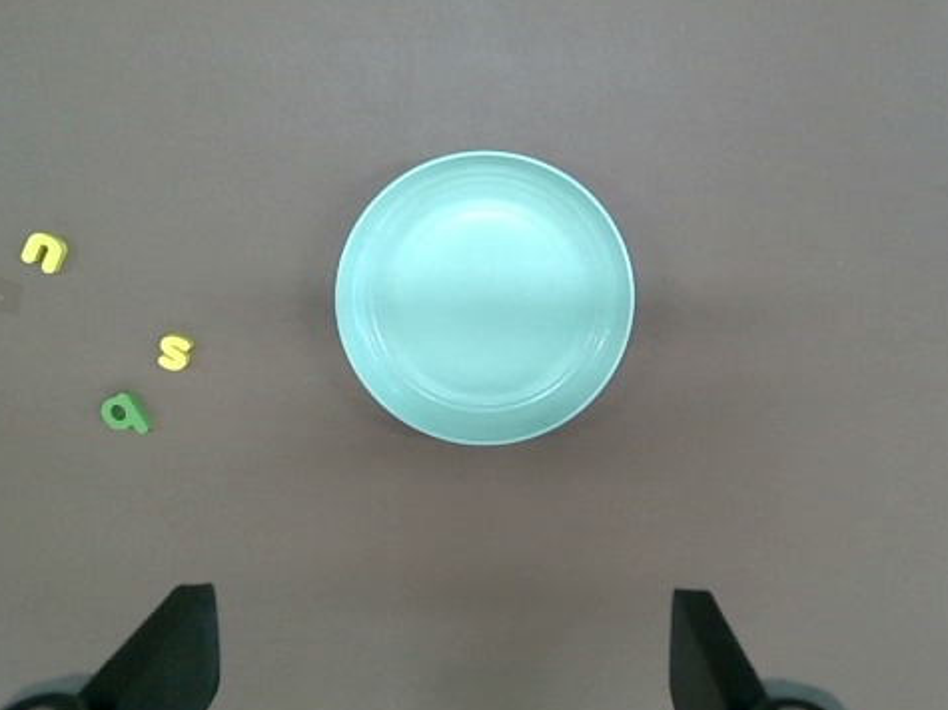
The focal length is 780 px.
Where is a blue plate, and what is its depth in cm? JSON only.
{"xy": [483, 286], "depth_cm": 53.4}
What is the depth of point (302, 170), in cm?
51.8
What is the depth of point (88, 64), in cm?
50.1
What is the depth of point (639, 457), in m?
0.565
